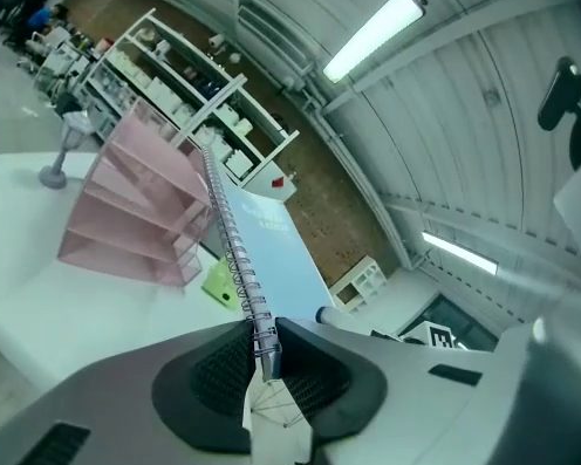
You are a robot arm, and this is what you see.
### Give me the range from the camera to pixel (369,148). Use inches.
102.4 inches.

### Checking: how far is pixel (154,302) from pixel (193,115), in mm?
Straight line: 2425 millimetres.

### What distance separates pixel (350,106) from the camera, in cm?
213.8 centimetres, roughly.

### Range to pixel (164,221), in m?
Maybe 0.271 metres.

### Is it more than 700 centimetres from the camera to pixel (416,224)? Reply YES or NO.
NO

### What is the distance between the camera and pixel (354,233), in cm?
Depth: 345.0 centimetres.

